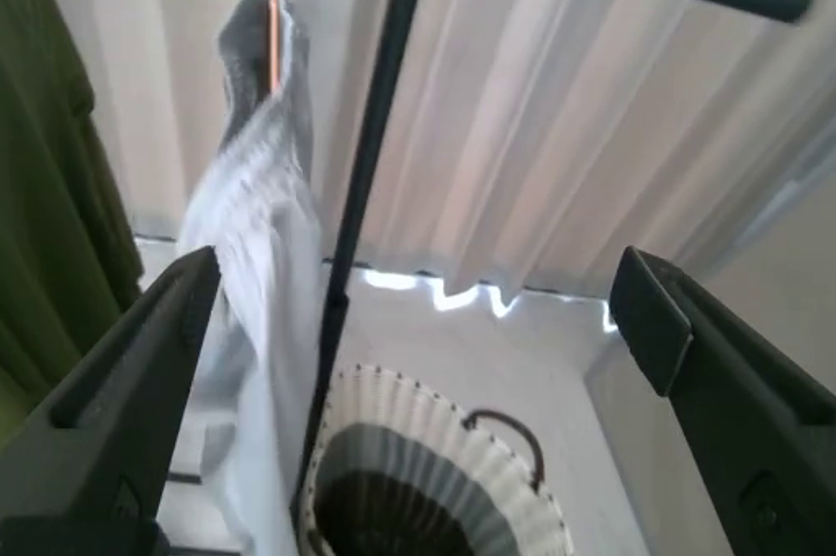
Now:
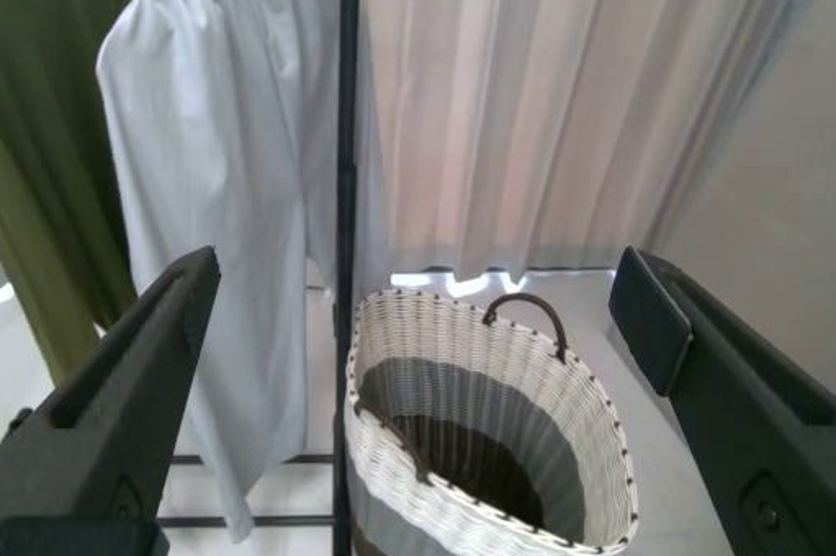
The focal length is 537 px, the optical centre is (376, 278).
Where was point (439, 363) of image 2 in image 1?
[408, 439]
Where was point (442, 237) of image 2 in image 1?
[438, 248]
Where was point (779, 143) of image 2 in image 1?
[821, 250]
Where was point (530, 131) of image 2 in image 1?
[557, 162]
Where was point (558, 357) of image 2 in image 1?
[532, 486]
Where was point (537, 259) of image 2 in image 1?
[534, 280]
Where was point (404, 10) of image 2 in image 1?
[444, 13]
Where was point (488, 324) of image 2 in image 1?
[466, 428]
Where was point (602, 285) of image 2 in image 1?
[594, 319]
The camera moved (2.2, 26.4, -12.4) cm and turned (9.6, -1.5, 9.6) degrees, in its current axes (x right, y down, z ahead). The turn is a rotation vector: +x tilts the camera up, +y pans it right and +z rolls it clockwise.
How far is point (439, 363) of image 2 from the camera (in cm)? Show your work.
Same point in image 1: (408, 439)
Lens distortion: small
Without the rotation = (408, 439) rotated by (-9.6, 1.5, -9.6) degrees = (461, 534)
Shift in y = 534 - 363 = 171 px
Pixels from centre = 534 - 278 = 256 px
Depth = (focal length * move down - pixels from centre * move ahead) / shift = (537 * 26.4 - 256 * (-12.4)) / 171 = (14176.8 - (-3174.4)) / 171 = 17351.2 / 171 = 101.5 cm
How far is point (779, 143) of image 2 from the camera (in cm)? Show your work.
Same point in image 1: (821, 250)
Lens distortion: small
Without the rotation = (821, 250) rotated by (-9.6, 1.5, -9.6) degrees = (839, 264)
Shift in y = 264 - 143 = 121 px
Pixels from centre = 264 - 278 = -14 px
Depth = (focal length * move down - pixels from centre * move ahead) / shift = (537 * 26.4 - (-14) * (-12.4)) / 121 = (14176.8 - 173.6) / 121 = 14003.2 / 121 = 115.7 cm
